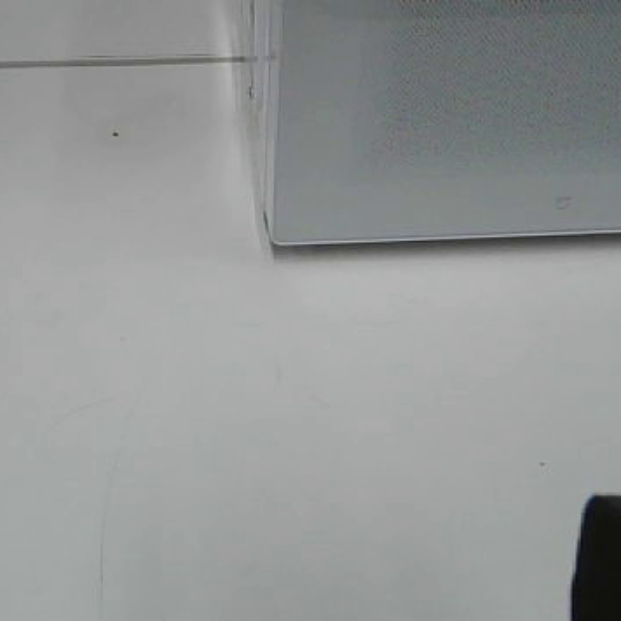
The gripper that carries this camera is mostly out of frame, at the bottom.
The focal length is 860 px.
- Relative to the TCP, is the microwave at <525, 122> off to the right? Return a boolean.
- true
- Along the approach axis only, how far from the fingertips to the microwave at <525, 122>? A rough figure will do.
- about 0.38 m
